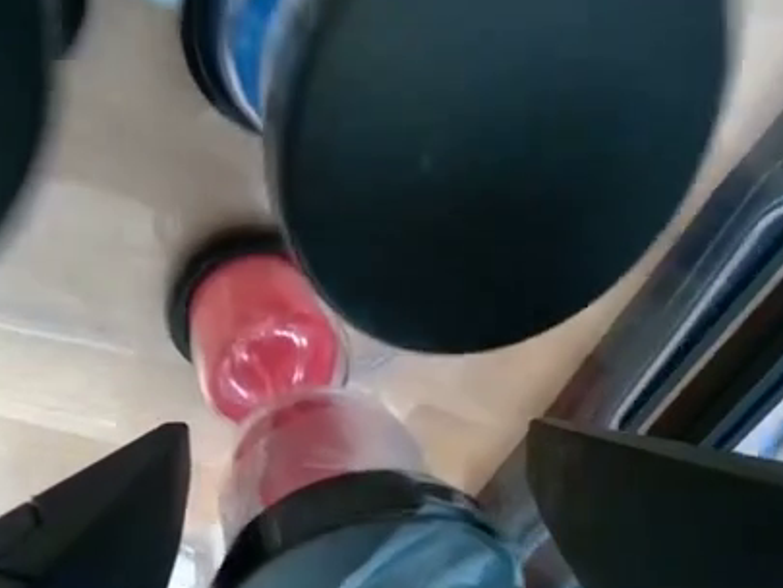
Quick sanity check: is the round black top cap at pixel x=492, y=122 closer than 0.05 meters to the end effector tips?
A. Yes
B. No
B
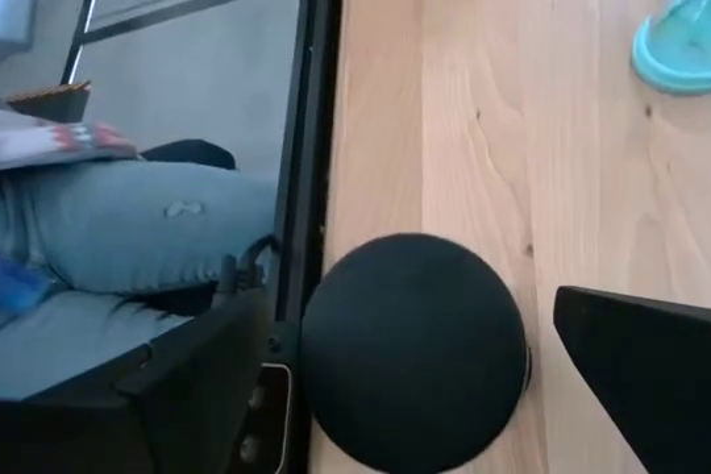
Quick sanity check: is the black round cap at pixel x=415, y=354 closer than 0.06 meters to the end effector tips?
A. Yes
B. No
A
